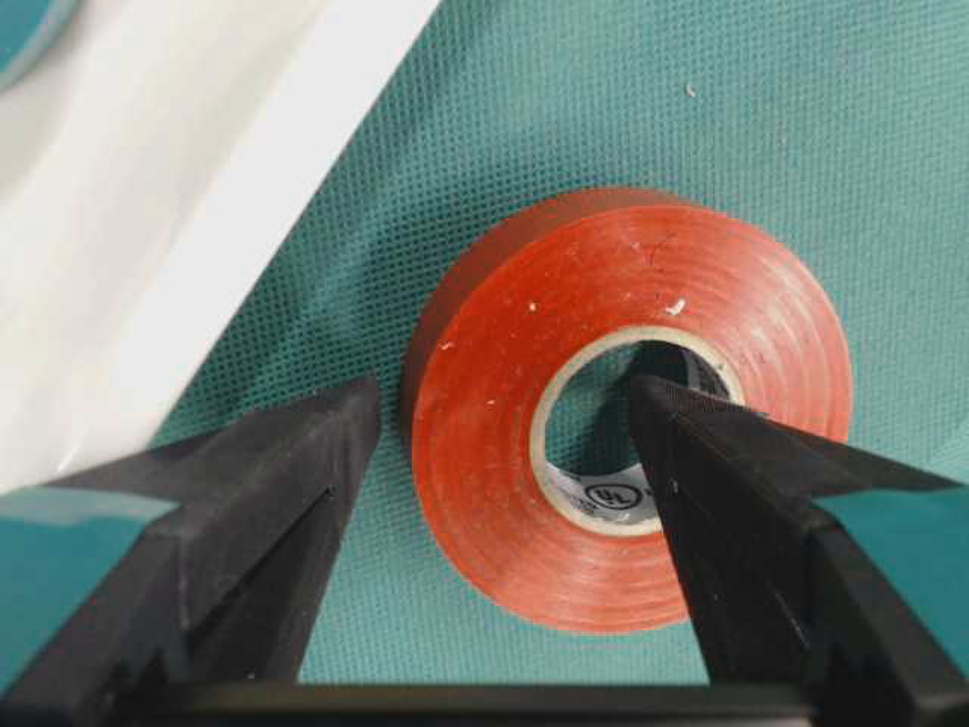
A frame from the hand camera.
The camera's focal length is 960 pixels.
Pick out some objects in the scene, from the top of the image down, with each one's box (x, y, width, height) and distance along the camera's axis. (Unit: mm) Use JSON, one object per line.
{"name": "white plastic tray", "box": [0, 0, 438, 492], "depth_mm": 143}
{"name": "red electrical tape roll", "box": [403, 189, 449, 444], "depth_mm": 147}

